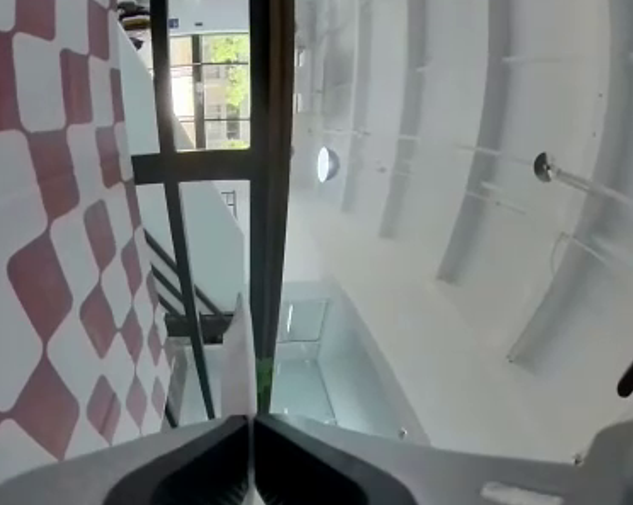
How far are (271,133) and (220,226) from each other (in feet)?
6.255

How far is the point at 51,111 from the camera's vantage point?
0.165 metres

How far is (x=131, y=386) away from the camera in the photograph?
1.035 ft

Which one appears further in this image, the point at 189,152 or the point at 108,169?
the point at 189,152

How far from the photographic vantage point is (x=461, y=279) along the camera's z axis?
3.831m

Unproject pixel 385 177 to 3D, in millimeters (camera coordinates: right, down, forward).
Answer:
(1330, -1422, 5088)

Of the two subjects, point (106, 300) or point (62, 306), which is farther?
point (106, 300)

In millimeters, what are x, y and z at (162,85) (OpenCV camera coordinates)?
(-276, -349, 417)

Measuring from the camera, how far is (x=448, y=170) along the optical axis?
12.843ft

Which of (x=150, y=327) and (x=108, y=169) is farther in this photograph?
(x=150, y=327)

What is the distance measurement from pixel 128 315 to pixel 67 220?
0.213 meters

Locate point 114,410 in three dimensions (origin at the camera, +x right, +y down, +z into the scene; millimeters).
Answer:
(-278, 225, 246)

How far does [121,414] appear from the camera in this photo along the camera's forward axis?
0.868ft

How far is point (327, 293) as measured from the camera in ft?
14.150

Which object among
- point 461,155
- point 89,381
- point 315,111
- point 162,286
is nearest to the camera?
point 89,381

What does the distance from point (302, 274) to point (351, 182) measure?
9.466 ft

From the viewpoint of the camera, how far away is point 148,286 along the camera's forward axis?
454mm

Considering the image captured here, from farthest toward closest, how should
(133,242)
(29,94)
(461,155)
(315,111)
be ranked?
1. (315,111)
2. (461,155)
3. (133,242)
4. (29,94)

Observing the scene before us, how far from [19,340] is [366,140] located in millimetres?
6051

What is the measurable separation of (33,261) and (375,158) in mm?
5690

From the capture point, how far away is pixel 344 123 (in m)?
5.959

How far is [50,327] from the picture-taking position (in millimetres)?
153

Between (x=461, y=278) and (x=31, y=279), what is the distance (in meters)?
4.432
